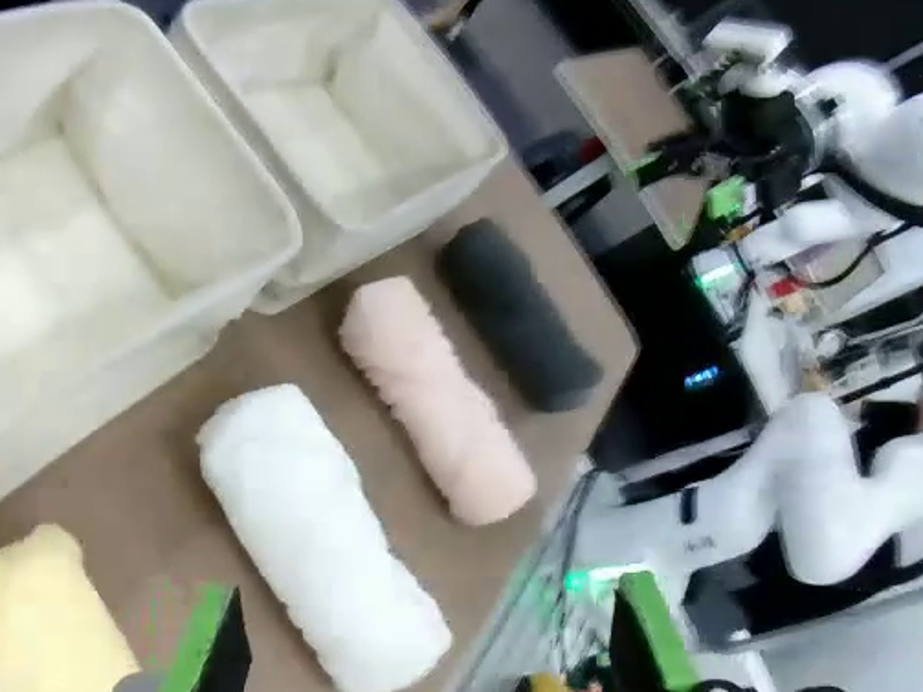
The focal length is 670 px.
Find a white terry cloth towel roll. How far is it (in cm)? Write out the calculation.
Location: (287, 487)
Edges: (237, 399), (406, 687)
Span in the image = √((406 - 237)² + (687 - 399)²) = 334 px
True span ≈ 20.7 cm
Depth = focal length × true span / span in the image = 670 × 20.7 / 334 = 41.5 cm
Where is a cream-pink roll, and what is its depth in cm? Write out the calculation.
Location: (393, 336)
Edges: (362, 289), (510, 515)
Span in the image = √((510 - 362)² + (515 - 289)²) = 270 px
True span ≈ 21.3 cm
Depth = focal length × true span / span in the image = 670 × 21.3 / 270 = 52.9 cm
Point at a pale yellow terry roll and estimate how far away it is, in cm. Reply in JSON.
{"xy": [26, 612], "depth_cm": 25.7}
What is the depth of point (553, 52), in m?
3.66
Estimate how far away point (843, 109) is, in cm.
50.8
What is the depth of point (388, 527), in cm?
51.0
